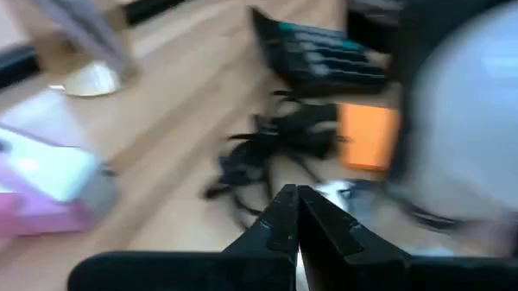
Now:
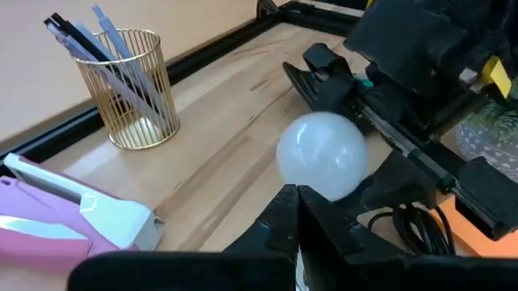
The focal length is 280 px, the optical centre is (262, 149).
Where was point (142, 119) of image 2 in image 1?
[94, 63]
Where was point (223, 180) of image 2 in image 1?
[189, 130]
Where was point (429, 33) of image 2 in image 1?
moved
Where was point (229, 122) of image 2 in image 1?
[196, 69]
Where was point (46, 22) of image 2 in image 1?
out of view
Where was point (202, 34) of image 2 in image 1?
out of view
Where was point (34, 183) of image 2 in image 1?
out of view
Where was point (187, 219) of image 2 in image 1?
[147, 172]
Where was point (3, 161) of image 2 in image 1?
out of view
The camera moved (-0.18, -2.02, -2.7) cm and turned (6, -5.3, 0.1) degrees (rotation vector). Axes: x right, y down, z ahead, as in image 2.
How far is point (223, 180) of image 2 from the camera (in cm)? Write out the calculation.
In image 1: (189, 130)
Lens distortion: small
Corrected for the turn = (189, 130) rotated by (-6, 5.3, -0.1) degrees = (216, 160)
Disparity in y = 160 - 180 = -20 px
Pixels from centre = 160 - 149 = 11 px
Depth = (focal length × move down - pixels from centre × move ahead) / disparity = (280 × (-2.02) - 11 × (-2.7)) / (-20) = (-565.6 - (-29.7)) / (-20) = -535.9 / (-20) = 26.8 cm
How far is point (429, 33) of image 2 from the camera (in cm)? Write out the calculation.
In image 1: it moved, so can't triangulate
Depth ≈ 13.0 cm
